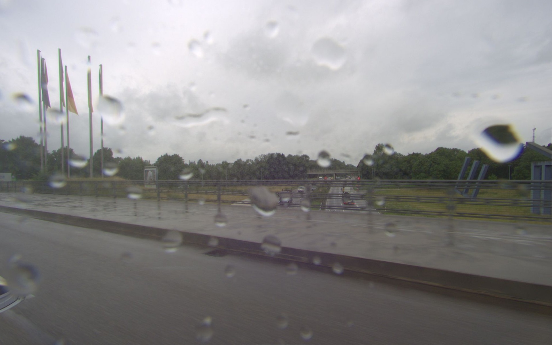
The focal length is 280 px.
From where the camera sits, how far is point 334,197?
9553 mm

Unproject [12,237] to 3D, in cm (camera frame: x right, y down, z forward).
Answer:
(-692, 151, 740)

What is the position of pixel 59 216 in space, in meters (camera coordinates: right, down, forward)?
(-8.36, 1.42, 10.88)

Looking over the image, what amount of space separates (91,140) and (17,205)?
36.1 metres

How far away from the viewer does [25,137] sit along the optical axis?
77.7 meters

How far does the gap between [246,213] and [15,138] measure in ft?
323

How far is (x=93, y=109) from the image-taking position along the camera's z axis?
165 ft

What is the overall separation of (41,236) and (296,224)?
22.2 feet

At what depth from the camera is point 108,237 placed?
732cm

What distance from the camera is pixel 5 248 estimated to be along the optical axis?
20.2 ft

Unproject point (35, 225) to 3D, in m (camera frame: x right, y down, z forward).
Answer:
(-7.96, 1.52, 9.32)

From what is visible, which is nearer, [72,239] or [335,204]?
[72,239]

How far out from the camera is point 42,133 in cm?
4288

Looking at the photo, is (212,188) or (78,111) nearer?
(212,188)

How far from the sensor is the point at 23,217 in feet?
36.8

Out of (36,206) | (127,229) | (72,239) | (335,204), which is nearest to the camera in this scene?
(72,239)

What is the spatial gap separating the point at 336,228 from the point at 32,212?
1321 centimetres

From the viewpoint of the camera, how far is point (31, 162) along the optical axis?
76777 mm

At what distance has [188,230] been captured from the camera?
272 inches

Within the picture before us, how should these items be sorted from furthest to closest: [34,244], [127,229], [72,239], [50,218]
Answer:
1. [50,218]
2. [127,229]
3. [72,239]
4. [34,244]

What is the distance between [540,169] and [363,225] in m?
71.0

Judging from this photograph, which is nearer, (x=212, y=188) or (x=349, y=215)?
(x=349, y=215)

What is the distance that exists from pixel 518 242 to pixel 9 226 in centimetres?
1361
